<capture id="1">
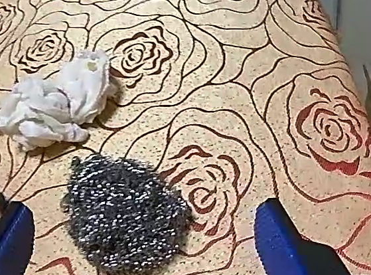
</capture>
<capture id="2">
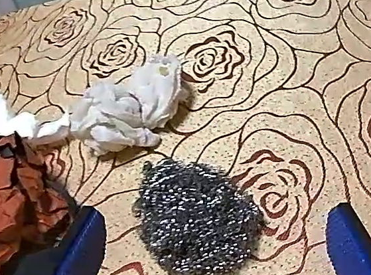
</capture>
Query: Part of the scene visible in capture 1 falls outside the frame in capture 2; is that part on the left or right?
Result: right
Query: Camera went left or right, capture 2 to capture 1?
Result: right
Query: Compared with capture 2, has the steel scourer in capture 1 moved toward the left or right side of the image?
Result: left
